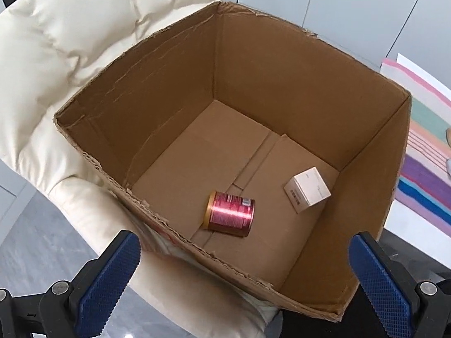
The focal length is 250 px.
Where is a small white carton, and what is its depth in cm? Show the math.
Position in the image: (307, 190)
Edges: (289, 198), (323, 180)
Span in the image = sqrt((323 - 289)^2 + (198 - 180)^2) = 38 px
Actual span ≈ 6.0 cm
Depth = focal length * actual span / span in the image = 250 * 6.0 / 38 = 39.5 cm
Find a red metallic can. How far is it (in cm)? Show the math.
Position in the image: (231, 214)
Edges: (206, 209), (253, 220)
Span in the image = sqrt((253 - 206)^2 + (220 - 209)^2) = 48 px
Actual span ≈ 6.5 cm
Depth = focal length * actual span / span in the image = 250 * 6.5 / 48 = 33.9 cm
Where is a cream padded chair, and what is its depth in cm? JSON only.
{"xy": [51, 47], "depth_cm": 26.7}
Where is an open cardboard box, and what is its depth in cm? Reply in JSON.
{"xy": [146, 80], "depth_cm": 30.3}
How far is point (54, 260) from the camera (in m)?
0.670
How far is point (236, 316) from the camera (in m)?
0.241
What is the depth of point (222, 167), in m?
0.425
